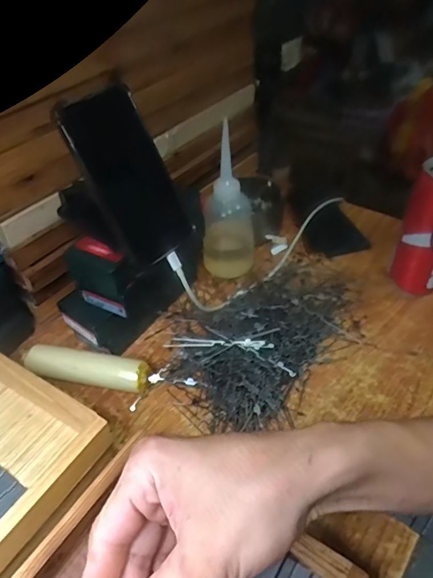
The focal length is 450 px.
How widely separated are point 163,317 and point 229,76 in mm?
353

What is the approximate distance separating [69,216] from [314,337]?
0.923 feet

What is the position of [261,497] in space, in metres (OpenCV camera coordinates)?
(0.021, 0.095, 0.205)

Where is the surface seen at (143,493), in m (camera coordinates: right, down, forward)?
(-0.036, 0.103, 0.226)

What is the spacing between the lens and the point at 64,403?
1.197 feet

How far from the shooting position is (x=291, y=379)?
44.2cm

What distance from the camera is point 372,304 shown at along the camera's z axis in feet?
1.690

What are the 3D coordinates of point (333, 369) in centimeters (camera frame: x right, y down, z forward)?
(11.7, 8.0, 45.1)

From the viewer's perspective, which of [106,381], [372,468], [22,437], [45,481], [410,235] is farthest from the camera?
[410,235]

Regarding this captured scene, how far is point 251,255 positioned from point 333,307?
0.125m

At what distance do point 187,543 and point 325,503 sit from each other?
0.232ft

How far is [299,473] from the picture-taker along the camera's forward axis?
8.34 inches

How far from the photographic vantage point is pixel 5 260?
0.461 metres

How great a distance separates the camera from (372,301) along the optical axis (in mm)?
519

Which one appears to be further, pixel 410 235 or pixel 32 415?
pixel 410 235

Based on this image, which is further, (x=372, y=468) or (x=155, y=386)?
(x=155, y=386)

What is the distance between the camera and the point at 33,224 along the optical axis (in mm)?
454

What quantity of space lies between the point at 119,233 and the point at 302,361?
0.727 feet

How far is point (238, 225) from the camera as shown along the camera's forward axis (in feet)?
1.808

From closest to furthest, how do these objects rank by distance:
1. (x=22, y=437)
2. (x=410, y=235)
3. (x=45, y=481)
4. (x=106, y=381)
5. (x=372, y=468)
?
(x=372, y=468), (x=45, y=481), (x=22, y=437), (x=106, y=381), (x=410, y=235)

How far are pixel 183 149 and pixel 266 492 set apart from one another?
1.551ft

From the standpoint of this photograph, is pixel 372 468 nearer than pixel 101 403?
Yes

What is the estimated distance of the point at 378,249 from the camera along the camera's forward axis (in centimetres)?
57.5
